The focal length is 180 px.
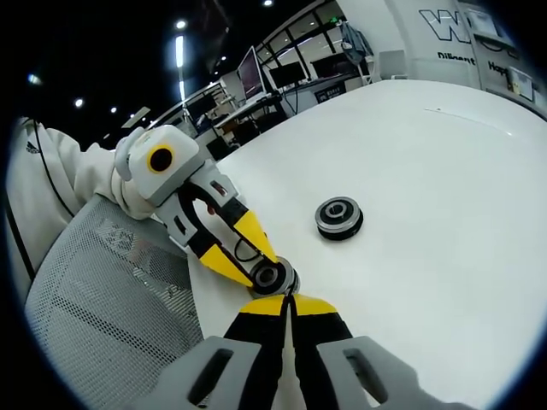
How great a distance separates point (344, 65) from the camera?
5.708ft

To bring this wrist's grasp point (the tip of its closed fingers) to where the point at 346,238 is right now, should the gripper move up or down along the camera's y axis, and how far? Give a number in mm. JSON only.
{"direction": "up", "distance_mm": 37}

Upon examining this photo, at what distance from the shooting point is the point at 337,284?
125 millimetres

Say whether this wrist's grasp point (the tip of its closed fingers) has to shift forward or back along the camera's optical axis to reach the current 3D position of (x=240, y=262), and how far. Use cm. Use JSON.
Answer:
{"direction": "forward", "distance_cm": 6.0}

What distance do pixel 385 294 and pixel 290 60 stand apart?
16.022 feet

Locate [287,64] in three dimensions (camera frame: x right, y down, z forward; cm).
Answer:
(8.8, -216.4, 205.5)

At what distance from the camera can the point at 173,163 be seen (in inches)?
4.97

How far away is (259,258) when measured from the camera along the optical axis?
18.0 cm

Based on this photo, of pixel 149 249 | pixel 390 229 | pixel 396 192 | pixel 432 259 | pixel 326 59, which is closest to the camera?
pixel 432 259

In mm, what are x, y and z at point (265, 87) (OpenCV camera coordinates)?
(-67, -500, 617)

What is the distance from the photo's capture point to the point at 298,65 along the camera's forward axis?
2116mm

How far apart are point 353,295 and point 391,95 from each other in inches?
25.46

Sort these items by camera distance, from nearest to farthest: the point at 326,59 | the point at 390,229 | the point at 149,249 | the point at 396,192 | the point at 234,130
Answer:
the point at 390,229 → the point at 396,192 → the point at 149,249 → the point at 326,59 → the point at 234,130

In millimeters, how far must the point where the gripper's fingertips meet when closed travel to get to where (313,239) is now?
60

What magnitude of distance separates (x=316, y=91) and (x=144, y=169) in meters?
2.153

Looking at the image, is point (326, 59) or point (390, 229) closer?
point (390, 229)

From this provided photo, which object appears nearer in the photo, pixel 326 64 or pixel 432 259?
pixel 432 259

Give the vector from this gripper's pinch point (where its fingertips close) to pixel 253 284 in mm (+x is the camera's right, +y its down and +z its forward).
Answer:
(-26, -3, 8)

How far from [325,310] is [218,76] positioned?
246.24 inches

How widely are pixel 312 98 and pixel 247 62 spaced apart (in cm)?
138.9

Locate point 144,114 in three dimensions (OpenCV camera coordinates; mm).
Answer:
(-3984, -2766, 3590)

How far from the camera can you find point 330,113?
473 mm

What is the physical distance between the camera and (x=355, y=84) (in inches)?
69.28

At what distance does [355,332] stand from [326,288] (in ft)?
0.141

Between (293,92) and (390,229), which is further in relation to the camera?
(293,92)

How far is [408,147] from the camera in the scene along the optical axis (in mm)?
207

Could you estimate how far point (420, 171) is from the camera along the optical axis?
16.5cm
